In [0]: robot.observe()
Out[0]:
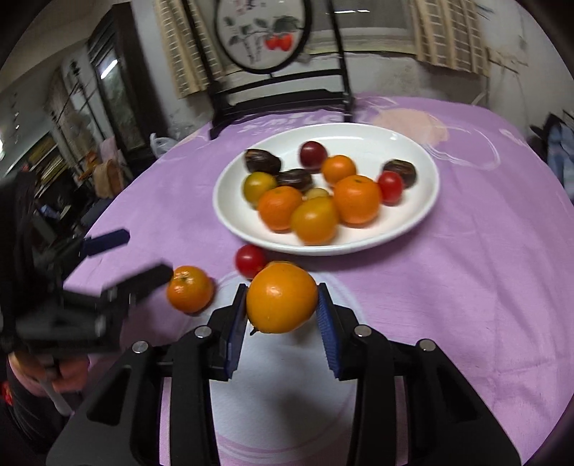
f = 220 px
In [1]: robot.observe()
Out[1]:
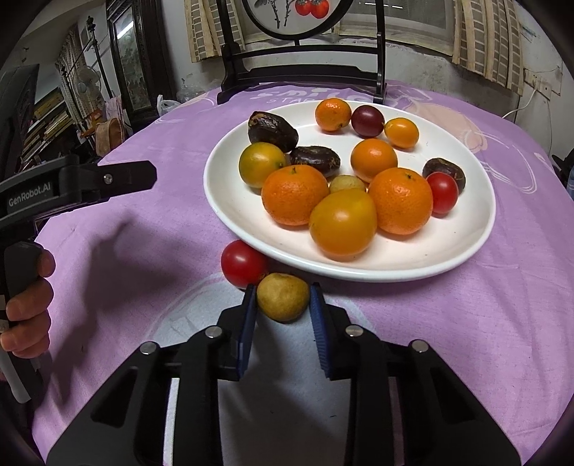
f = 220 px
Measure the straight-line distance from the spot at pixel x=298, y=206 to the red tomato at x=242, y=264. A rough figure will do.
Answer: Around 5 cm.
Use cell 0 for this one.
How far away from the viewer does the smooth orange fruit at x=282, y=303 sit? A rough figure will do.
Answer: I'd say 10 cm.
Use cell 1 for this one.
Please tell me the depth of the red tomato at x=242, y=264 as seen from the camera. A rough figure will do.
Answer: Somewhere near 12 cm.
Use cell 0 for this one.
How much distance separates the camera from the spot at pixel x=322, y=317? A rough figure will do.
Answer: It's 9 cm away.
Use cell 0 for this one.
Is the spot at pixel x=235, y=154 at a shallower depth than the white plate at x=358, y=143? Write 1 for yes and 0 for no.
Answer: 0
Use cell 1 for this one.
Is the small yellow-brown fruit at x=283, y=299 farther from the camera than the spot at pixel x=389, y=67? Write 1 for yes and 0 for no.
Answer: 0
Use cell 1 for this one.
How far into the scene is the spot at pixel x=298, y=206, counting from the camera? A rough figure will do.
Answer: Somewhere near 13 cm.
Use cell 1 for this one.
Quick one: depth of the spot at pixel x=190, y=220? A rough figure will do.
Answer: 18 cm or so.
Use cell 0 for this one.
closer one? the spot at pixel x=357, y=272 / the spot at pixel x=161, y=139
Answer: The spot at pixel x=357, y=272 sits closer.
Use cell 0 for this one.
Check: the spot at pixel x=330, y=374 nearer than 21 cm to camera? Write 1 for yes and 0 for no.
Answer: 1
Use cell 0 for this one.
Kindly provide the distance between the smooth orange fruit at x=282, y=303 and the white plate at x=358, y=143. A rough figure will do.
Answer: It comes to 28 cm.
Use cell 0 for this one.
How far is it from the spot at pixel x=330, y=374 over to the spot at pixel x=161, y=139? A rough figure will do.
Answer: They're about 136 cm apart.
